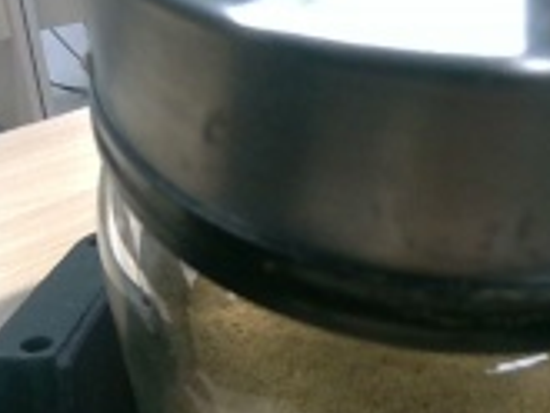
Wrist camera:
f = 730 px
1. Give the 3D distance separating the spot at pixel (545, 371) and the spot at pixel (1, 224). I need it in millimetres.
474 millimetres
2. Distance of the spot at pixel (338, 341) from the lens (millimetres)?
62 millimetres
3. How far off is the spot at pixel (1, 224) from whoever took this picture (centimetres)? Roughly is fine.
49 centimetres
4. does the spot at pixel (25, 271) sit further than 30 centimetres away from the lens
yes
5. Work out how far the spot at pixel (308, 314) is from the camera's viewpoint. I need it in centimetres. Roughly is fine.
6 centimetres
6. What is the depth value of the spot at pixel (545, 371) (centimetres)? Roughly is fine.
6 centimetres
